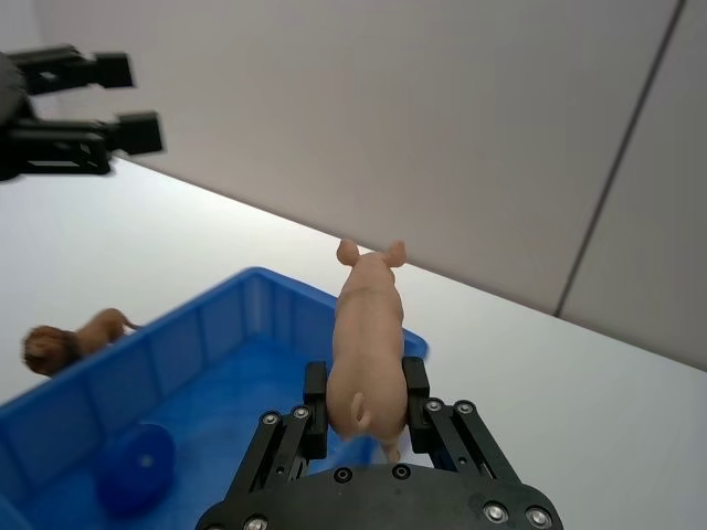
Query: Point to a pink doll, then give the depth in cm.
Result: (368, 329), 16 cm
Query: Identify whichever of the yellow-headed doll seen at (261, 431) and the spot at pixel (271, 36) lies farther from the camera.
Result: not visible
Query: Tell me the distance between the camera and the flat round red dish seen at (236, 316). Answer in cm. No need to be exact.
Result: no flat round red dish visible
